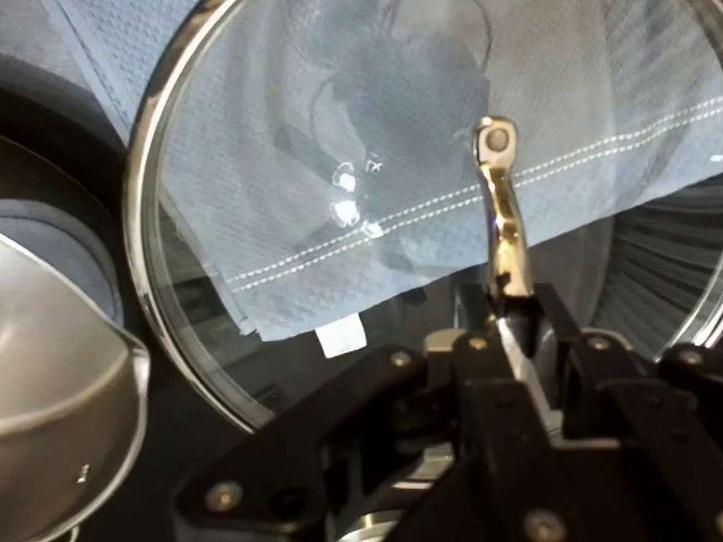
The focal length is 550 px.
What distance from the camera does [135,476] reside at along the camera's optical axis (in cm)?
48.4

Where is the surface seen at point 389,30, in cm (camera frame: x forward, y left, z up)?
(32.8, -1.7, 14.3)

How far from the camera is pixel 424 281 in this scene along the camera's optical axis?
0.427 m

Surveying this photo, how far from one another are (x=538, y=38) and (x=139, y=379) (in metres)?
0.310

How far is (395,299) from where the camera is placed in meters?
0.434

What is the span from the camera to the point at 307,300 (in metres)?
0.416

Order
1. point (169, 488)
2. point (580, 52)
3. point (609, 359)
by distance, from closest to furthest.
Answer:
point (609, 359) → point (580, 52) → point (169, 488)

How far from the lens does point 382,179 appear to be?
378 millimetres

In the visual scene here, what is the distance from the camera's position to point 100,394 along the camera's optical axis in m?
0.415

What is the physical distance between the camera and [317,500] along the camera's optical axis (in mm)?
87

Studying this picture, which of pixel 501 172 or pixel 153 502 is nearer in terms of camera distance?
pixel 501 172

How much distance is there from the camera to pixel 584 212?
0.424 metres

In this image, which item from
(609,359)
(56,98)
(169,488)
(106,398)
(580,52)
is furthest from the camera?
(169,488)

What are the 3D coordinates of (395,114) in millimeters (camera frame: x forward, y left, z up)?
(355, -22, 101)

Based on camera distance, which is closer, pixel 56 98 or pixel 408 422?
pixel 408 422

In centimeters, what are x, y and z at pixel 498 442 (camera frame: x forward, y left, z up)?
(8.6, -2.2, -2.7)

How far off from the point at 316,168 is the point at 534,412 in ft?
0.961

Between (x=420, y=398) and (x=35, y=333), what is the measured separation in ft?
1.168

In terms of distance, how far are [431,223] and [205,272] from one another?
6.40 inches

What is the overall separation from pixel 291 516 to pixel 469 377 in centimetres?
4.3

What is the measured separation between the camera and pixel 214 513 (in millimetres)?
82

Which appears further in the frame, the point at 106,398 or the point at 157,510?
the point at 157,510

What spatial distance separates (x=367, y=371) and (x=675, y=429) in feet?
0.191
